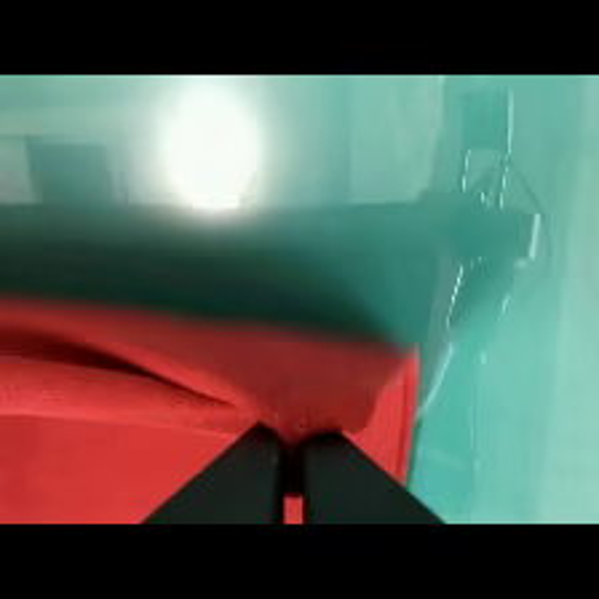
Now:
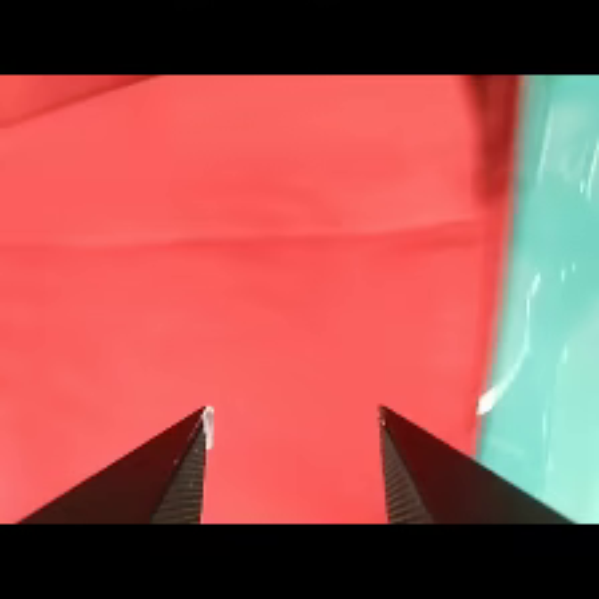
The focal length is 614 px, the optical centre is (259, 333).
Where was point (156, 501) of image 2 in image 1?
on the gripper
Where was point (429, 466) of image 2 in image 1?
on the gripper
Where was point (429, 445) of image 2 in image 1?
on the gripper
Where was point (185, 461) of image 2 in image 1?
on the gripper
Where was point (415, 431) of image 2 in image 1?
on the gripper
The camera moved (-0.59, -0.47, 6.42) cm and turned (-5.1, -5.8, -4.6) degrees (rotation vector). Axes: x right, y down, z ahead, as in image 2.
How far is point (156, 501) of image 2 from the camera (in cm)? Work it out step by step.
In image 1: it moves with the camera, so can't triangulate
Depth by eye ~ 11.9 cm
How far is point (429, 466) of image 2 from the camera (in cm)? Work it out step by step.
In image 1: it moves with the camera, so can't triangulate
Depth by eye ~ 13.3 cm
